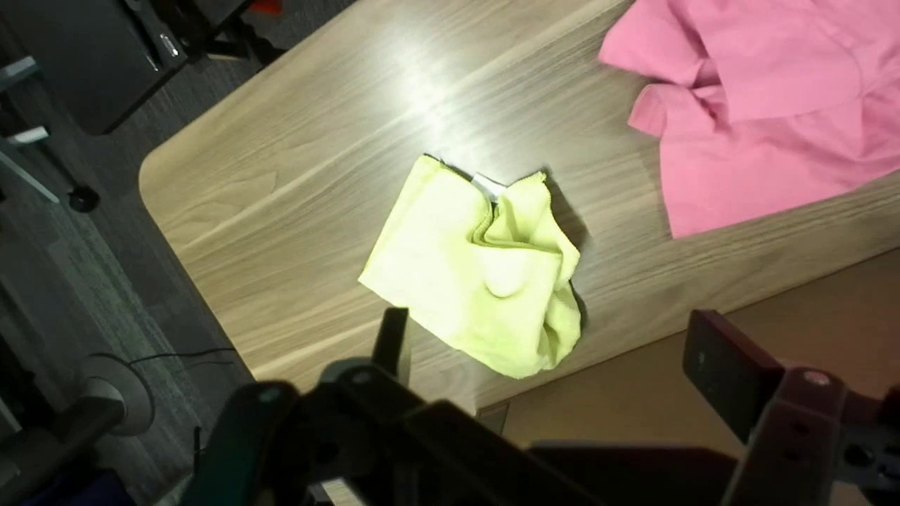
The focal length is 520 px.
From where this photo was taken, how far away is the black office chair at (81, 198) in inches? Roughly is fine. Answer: around 60in
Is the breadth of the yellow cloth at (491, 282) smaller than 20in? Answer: yep
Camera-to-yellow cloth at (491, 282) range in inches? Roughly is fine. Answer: around 18in
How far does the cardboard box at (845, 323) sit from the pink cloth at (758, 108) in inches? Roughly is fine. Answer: around 7in
